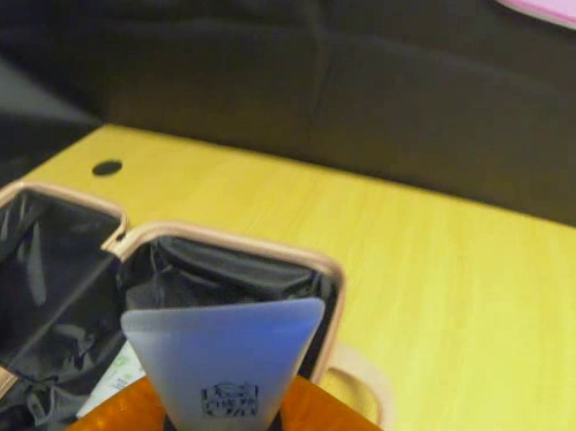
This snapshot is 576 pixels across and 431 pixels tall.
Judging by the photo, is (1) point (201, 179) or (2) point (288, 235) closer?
(2) point (288, 235)

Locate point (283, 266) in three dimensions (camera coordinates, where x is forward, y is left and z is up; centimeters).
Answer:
(35.3, 0.4, -5.6)

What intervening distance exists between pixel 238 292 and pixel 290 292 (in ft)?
0.19

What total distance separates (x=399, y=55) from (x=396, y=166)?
18.3cm

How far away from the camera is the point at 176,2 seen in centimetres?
37.0

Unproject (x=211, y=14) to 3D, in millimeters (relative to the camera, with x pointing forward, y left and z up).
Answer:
(375, 80, 273)

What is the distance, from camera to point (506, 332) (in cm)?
34.5

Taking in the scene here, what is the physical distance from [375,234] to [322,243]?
0.239ft

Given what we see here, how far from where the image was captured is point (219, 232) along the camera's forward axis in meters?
0.37

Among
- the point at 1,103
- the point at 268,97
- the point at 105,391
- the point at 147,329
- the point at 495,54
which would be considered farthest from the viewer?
the point at 1,103

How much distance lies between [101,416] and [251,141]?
50.6cm

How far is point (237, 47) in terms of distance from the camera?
410 millimetres

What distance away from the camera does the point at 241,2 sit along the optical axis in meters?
0.35

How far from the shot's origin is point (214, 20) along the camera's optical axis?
38.1cm

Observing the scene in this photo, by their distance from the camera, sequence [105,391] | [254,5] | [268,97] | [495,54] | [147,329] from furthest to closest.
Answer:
1. [268,97]
2. [254,5]
3. [495,54]
4. [105,391]
5. [147,329]

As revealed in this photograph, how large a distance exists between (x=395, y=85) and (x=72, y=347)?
1.511 ft

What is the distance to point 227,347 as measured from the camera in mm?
79

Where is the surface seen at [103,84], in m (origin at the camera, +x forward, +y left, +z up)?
(0.534, 0.306, 0.254)

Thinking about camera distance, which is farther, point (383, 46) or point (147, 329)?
point (383, 46)

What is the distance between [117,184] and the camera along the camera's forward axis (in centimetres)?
55.0

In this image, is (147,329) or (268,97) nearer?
(147,329)

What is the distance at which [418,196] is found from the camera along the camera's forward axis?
1.739 feet

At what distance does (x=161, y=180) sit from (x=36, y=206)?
20.9 centimetres
